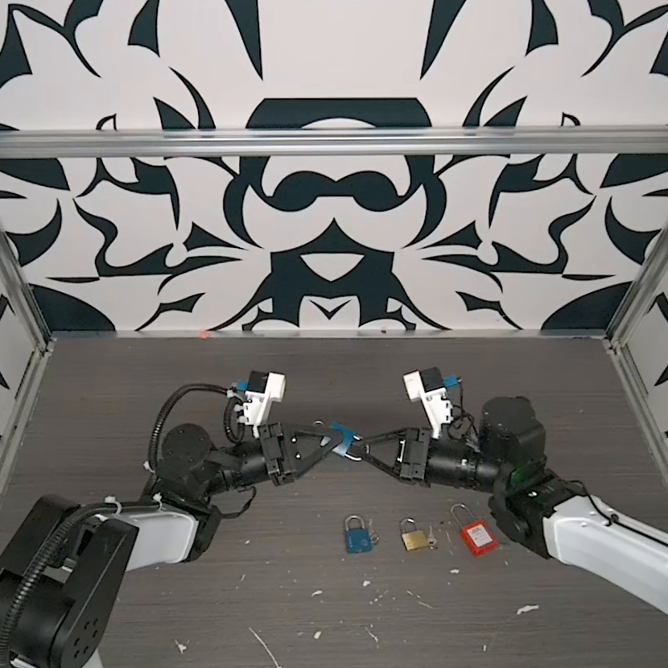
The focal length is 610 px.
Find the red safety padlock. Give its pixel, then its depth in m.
(477, 543), 0.936 m
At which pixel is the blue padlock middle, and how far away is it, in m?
(359, 539), 0.950 m
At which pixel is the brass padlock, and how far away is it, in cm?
(413, 538), 96.5 cm
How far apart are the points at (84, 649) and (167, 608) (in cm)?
40.4
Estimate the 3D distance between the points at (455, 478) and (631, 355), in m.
0.780
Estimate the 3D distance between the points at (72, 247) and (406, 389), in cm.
71.4
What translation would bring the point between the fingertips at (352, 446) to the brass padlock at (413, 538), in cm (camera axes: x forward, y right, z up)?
18.3, 11.1, -15.9
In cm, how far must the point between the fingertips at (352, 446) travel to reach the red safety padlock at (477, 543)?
30.3
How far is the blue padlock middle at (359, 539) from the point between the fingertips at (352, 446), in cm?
23.3
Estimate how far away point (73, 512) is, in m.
0.546
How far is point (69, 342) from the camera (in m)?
1.266
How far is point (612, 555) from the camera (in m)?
0.563
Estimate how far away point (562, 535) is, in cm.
61.1
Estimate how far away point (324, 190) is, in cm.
101.9
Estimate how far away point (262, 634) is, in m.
0.866
